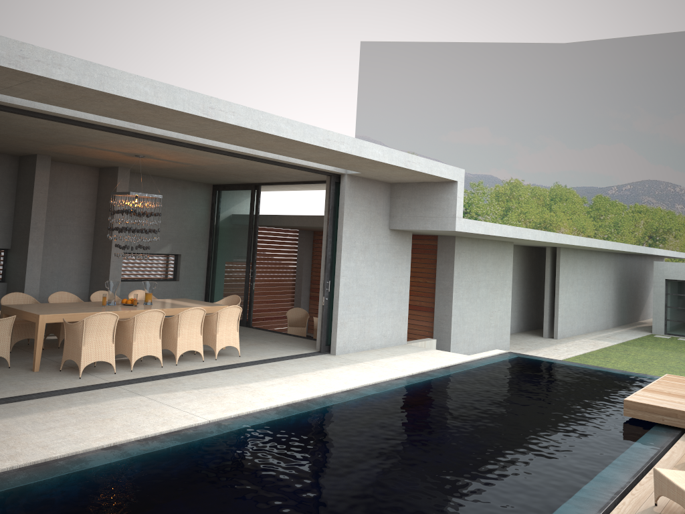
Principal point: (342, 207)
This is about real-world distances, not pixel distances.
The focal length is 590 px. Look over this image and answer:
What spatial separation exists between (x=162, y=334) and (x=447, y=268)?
7.16 m

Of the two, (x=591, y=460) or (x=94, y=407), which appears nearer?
(x=591, y=460)

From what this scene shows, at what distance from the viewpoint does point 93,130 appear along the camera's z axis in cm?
779

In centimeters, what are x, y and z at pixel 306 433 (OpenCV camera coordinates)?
(-38, 234, 612)

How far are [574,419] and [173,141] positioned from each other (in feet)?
20.8

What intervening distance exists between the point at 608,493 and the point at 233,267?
9.98 meters

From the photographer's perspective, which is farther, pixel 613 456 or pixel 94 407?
pixel 94 407

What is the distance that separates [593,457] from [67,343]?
662 cm

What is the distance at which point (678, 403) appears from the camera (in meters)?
7.32

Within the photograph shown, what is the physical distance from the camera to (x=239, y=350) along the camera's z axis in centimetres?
978

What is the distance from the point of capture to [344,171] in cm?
1071

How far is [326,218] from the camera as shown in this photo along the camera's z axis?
11.0 metres

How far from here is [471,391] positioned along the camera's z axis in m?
8.40

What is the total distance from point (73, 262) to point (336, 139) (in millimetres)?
6667

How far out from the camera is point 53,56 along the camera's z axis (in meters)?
5.24

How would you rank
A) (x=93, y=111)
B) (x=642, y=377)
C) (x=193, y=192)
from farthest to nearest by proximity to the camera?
(x=193, y=192) → (x=642, y=377) → (x=93, y=111)

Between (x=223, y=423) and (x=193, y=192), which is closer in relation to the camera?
(x=223, y=423)

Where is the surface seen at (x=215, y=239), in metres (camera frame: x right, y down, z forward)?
(-3.07, 0.77, 14.22)

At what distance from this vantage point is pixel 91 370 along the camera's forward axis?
26.9ft

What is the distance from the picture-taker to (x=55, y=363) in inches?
334

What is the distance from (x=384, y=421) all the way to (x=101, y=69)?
15.7ft

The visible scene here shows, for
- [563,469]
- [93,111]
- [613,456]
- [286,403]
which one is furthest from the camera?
[286,403]

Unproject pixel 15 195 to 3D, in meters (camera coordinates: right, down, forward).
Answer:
(-6.06, -0.21, 10.93)
